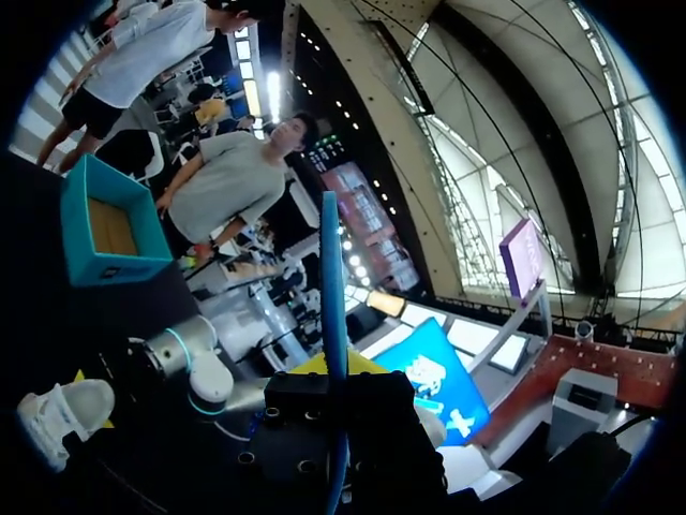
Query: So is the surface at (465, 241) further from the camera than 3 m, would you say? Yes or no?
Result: yes
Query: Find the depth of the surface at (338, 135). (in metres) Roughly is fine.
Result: 6.2 m
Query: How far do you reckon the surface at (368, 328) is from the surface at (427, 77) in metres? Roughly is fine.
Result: 7.2 m
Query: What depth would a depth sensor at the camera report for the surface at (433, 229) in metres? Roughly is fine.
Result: 6.0 m
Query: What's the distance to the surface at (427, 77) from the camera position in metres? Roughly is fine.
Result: 4.4 m
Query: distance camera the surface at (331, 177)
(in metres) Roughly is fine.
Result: 6.5 m
